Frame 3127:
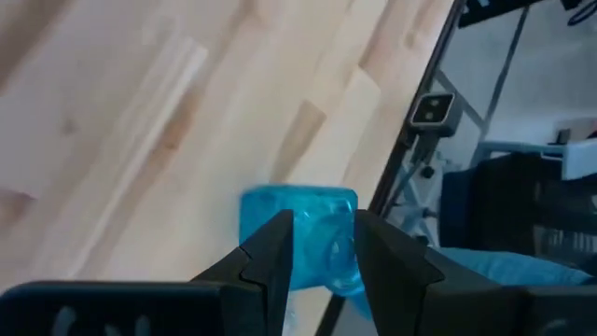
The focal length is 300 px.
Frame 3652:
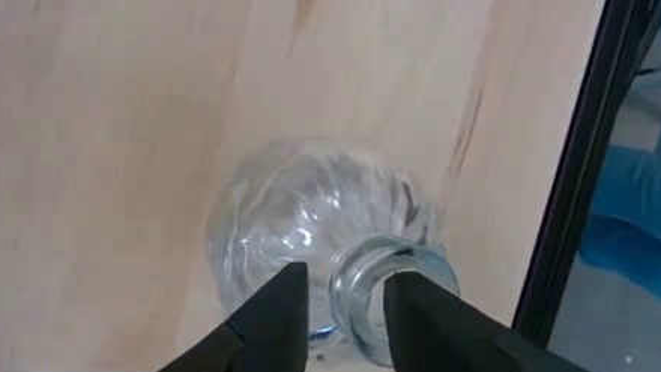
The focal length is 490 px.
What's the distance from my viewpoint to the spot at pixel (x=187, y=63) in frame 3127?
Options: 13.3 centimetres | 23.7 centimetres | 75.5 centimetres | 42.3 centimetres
23.7 centimetres

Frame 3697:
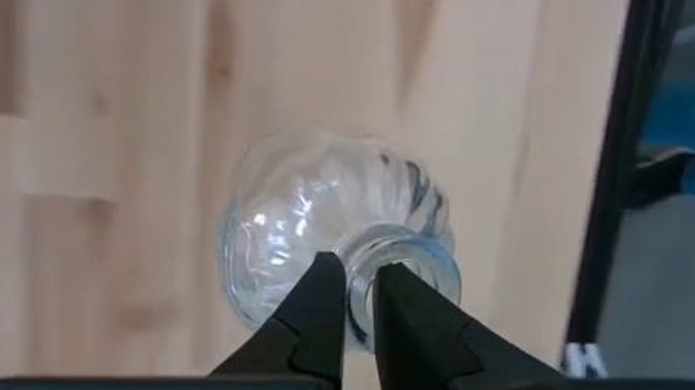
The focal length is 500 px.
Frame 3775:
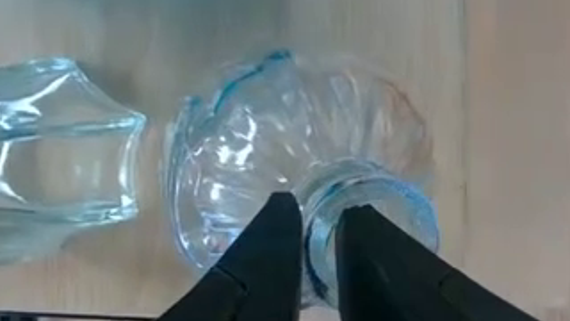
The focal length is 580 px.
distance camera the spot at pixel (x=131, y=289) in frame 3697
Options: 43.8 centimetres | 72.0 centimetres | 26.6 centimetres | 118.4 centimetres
26.6 centimetres

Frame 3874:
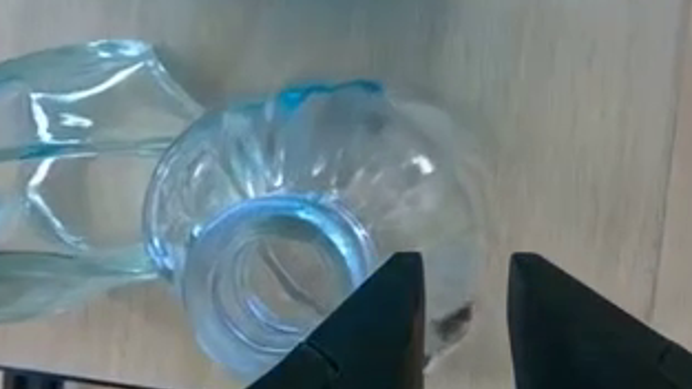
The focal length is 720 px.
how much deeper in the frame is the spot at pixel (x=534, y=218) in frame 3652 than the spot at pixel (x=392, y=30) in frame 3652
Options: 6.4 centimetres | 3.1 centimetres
3.1 centimetres

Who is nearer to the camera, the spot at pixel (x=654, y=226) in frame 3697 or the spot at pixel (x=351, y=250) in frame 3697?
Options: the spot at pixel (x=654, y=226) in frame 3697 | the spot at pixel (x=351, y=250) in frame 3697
the spot at pixel (x=351, y=250) in frame 3697

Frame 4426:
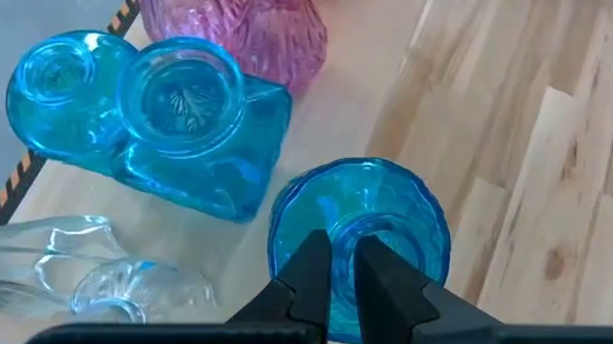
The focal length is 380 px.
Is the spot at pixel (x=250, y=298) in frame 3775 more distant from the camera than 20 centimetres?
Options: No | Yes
No

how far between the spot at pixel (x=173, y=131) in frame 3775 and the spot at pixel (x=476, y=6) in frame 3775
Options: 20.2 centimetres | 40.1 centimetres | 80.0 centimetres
20.2 centimetres

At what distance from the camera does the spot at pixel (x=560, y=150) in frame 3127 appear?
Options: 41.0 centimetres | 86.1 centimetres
86.1 centimetres

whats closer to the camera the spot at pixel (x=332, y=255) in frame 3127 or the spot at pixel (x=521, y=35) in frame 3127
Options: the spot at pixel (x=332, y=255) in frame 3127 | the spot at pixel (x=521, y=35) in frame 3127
the spot at pixel (x=332, y=255) in frame 3127

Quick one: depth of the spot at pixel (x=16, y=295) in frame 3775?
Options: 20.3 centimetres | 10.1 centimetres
20.3 centimetres

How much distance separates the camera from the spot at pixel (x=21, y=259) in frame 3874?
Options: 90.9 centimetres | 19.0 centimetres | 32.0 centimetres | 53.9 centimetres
19.0 centimetres

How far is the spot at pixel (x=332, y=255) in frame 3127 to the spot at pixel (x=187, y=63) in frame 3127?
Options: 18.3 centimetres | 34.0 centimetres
18.3 centimetres

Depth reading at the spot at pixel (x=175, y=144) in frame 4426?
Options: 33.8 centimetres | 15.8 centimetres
15.8 centimetres

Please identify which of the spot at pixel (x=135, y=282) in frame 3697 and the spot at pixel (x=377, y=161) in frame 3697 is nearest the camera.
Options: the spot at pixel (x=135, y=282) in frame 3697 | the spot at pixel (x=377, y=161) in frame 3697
the spot at pixel (x=377, y=161) in frame 3697

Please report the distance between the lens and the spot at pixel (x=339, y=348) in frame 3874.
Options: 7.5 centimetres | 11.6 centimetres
7.5 centimetres

